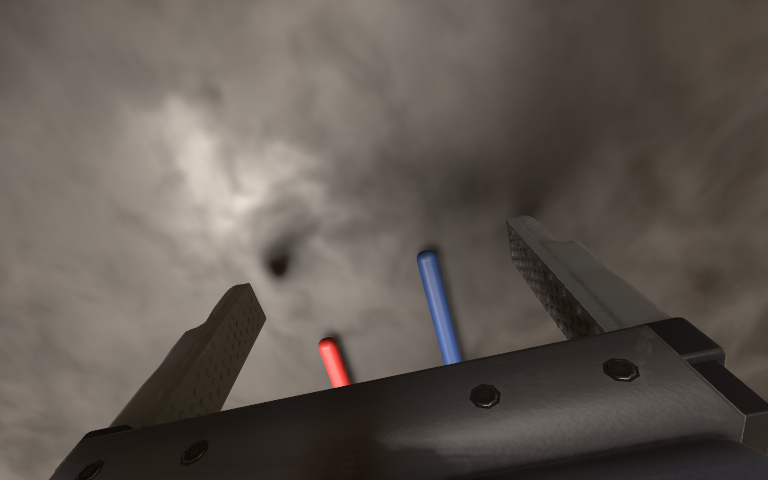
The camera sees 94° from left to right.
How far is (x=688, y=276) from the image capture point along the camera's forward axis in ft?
0.585

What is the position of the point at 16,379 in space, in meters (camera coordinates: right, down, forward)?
(-0.209, 0.079, 0.206)

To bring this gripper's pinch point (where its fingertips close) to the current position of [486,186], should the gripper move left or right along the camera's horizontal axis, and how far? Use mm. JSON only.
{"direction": "right", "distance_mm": 48}

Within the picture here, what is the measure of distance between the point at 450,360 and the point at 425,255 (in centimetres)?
6.2

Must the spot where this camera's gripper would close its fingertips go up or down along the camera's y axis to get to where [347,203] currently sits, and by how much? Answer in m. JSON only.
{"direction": "up", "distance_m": 0.030}

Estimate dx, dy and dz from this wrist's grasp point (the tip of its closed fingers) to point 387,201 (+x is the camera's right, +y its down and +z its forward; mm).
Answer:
(4, -31, 8)

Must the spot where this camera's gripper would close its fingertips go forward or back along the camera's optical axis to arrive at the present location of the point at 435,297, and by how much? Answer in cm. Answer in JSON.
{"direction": "forward", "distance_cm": 1.9}

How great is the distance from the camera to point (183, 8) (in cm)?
13.4

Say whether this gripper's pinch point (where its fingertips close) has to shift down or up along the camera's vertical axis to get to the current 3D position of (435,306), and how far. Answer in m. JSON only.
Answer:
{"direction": "down", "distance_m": 0.019}

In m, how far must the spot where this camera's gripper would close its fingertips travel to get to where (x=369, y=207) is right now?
0.030

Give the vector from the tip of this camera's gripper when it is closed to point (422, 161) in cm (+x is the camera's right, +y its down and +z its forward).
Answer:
(1.9, -4.8, 0.1)

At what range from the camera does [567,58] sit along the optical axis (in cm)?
14.0

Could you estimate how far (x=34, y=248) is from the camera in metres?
0.173

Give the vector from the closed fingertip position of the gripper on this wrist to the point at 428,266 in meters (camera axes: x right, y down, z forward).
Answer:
(0.023, -0.001, 0.012)

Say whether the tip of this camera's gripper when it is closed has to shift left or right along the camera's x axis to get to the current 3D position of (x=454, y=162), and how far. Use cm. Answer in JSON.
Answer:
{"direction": "right", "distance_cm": 3.3}

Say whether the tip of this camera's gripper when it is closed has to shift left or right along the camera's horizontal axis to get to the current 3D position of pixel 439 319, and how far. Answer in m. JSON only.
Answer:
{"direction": "right", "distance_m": 0.030}

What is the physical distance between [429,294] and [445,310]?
12 mm

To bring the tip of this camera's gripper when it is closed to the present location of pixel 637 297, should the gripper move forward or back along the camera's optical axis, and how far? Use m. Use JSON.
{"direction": "back", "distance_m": 0.070}

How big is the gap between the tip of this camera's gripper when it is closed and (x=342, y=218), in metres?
0.031
